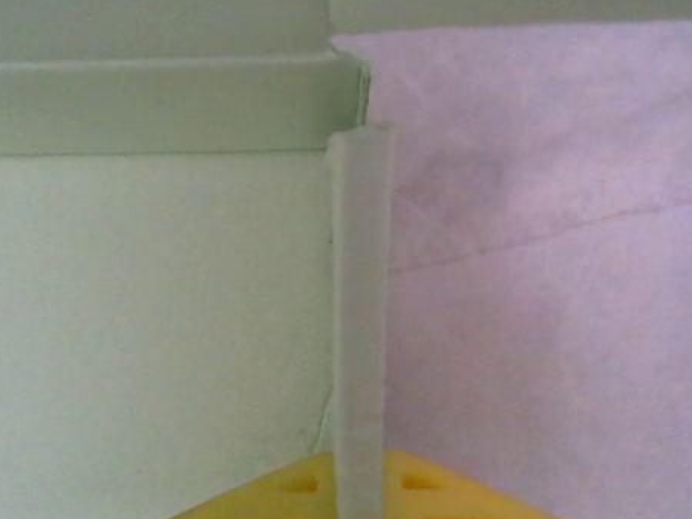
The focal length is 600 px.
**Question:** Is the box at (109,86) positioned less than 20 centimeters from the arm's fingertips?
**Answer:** Yes.

